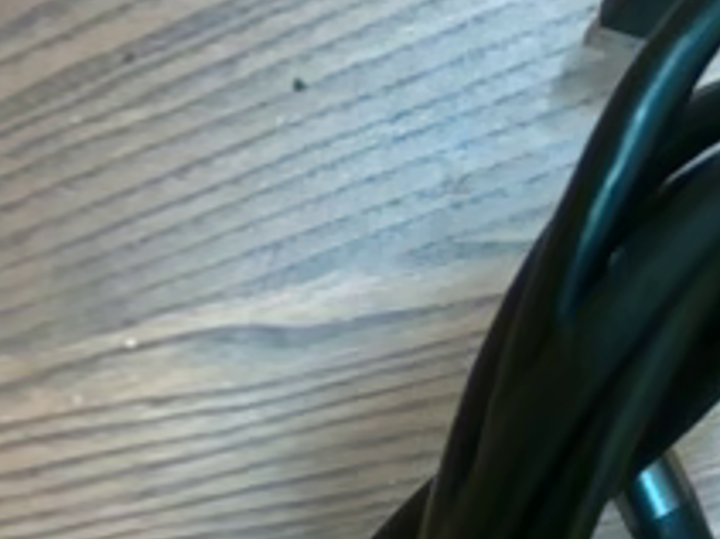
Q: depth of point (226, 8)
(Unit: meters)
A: 0.290 meters from the camera.
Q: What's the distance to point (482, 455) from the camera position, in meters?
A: About 0.086 meters from the camera.
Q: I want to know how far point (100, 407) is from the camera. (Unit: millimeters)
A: Close to 289 millimeters.
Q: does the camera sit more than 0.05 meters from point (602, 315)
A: Yes
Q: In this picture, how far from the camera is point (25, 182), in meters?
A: About 0.294 meters.
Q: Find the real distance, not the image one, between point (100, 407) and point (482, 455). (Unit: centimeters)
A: Best guess: 21.7 centimeters.
